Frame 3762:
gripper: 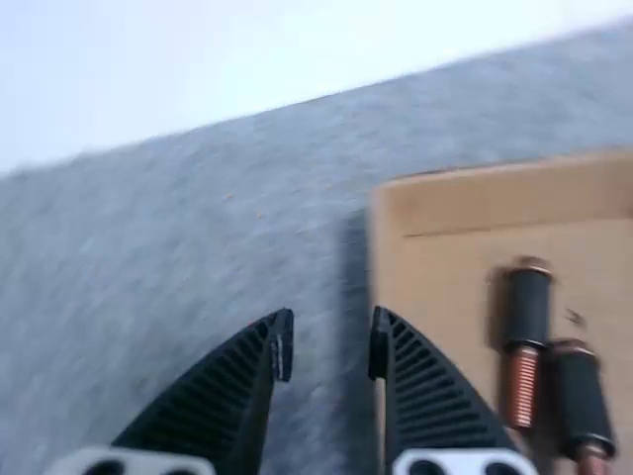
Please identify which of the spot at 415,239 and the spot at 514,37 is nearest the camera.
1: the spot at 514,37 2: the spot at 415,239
2

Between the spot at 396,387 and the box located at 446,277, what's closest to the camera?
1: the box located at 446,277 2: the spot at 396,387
2

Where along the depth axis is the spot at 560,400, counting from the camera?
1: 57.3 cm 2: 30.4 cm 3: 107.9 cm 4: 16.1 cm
4

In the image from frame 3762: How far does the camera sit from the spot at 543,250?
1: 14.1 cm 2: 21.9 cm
2

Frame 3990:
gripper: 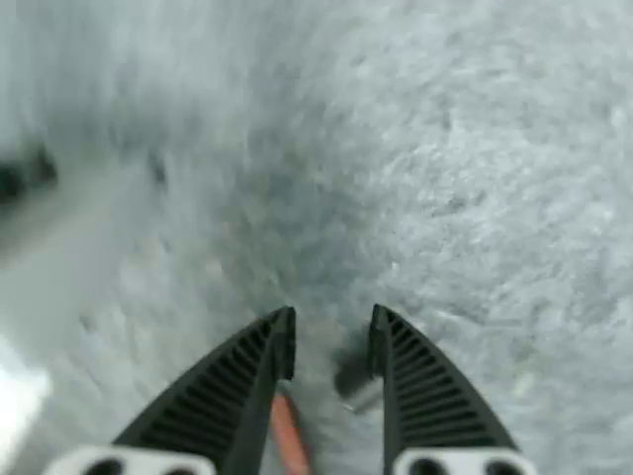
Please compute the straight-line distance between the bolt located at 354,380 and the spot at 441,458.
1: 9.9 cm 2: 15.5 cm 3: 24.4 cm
1

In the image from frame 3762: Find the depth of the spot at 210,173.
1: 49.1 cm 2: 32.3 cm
2

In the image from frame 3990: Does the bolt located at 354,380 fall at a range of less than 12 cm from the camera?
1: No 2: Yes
1

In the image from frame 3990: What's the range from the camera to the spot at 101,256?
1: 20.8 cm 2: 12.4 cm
1

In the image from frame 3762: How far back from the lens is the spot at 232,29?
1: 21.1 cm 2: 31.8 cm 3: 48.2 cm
2

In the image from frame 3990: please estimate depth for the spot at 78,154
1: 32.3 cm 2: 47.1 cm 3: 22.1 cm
3

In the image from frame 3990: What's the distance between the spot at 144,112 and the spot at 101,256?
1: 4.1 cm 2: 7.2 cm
2

